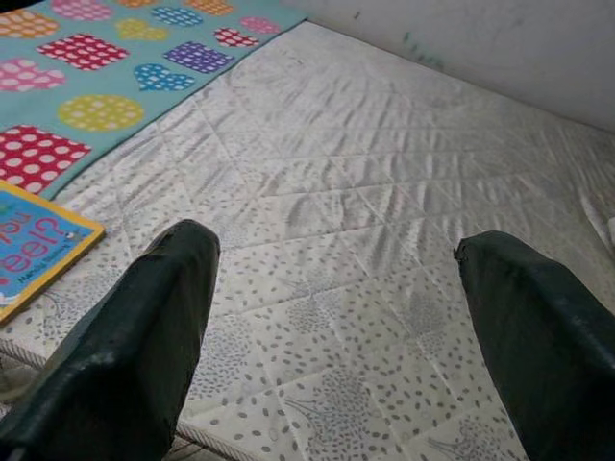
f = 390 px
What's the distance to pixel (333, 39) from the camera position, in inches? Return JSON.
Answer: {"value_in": 49.9}
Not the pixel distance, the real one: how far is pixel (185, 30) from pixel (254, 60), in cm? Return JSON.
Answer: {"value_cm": 19.8}
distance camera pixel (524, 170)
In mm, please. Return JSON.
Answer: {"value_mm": 943}
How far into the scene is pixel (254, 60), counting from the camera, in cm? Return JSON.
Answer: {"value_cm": 99.7}
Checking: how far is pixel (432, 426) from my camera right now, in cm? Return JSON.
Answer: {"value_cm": 42.8}
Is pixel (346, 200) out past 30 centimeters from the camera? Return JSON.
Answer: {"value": true}
